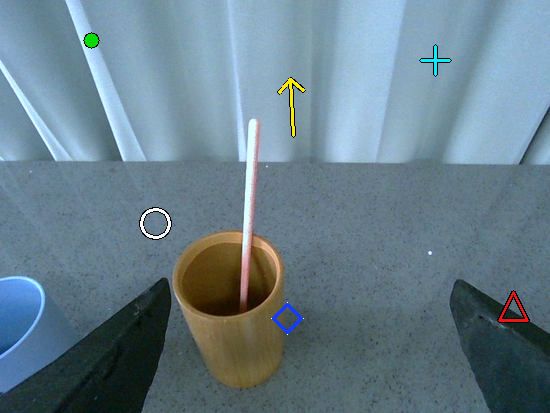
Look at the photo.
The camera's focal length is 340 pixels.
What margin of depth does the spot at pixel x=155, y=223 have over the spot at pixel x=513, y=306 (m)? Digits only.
0.104
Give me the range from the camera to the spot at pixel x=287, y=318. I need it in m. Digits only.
0.358
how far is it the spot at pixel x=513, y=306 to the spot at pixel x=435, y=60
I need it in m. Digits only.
0.311
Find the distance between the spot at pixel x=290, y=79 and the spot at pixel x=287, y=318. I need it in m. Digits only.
0.312
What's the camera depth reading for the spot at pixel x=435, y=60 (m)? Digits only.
0.440
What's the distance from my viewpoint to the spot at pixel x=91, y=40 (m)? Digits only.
0.416
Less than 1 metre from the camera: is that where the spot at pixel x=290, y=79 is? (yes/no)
yes
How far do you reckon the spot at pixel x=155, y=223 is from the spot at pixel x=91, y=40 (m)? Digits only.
0.240
